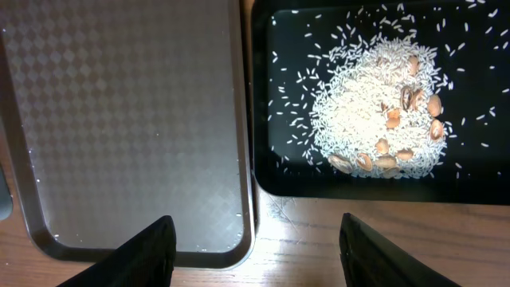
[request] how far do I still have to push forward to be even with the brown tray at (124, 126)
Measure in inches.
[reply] 8.1 in.
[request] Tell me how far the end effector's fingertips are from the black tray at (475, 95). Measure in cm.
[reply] The fingertips are 26.4 cm from the black tray at (475, 95).
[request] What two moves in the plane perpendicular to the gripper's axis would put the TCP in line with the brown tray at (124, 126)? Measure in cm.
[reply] In gripper coordinates, pointing the fingers straight at the brown tray at (124, 126) calls for a shift of 14.9 cm left and 3.6 cm down.
